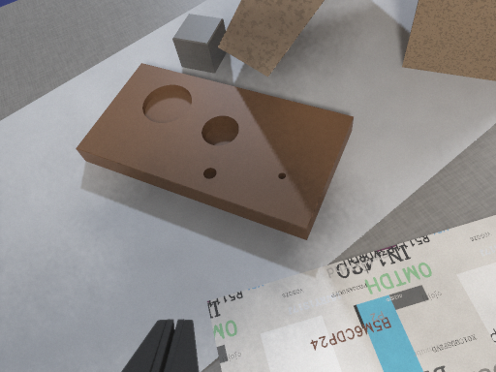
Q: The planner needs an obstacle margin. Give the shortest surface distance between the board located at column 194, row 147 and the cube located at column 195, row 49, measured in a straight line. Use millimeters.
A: 19
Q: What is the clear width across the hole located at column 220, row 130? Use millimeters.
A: 27
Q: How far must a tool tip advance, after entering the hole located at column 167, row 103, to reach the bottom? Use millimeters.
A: 6
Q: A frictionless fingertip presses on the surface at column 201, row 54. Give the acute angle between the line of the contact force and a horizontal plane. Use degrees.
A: 0
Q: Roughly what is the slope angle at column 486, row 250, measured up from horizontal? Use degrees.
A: 0
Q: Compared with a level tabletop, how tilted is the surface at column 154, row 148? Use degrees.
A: 0
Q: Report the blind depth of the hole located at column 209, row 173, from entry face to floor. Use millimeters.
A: 6
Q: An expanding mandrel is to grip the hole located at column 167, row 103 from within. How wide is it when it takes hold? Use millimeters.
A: 38
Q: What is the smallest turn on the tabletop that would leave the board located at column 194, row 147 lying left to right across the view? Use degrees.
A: 25
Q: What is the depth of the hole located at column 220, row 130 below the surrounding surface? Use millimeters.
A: 11
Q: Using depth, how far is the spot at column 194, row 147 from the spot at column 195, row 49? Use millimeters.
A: 92
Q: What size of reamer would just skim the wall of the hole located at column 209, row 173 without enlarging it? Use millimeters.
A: 9
